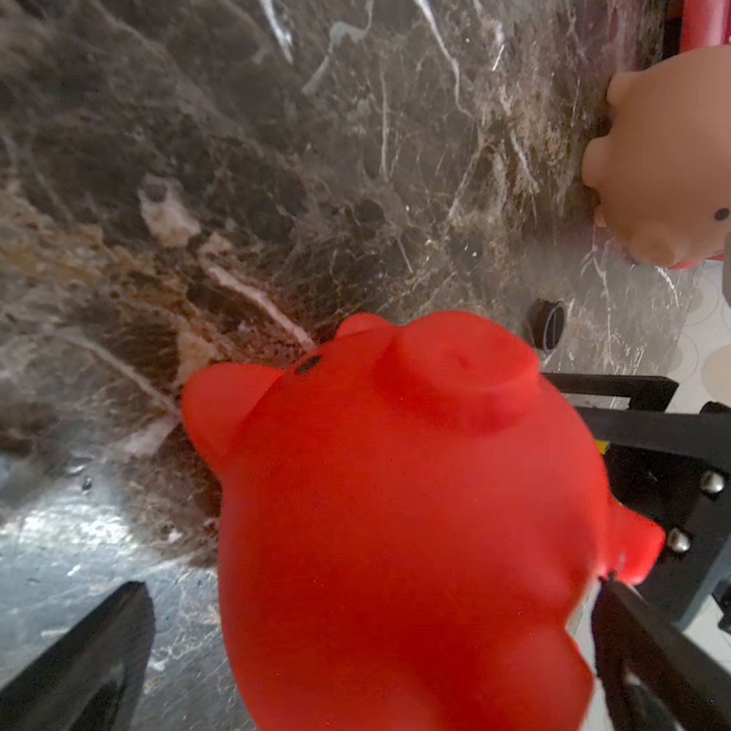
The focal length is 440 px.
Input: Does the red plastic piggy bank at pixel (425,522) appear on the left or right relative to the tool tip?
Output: right
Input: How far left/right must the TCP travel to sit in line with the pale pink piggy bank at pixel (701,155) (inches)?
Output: 7.1 right
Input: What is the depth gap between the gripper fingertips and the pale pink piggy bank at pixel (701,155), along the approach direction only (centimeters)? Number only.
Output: 19.7
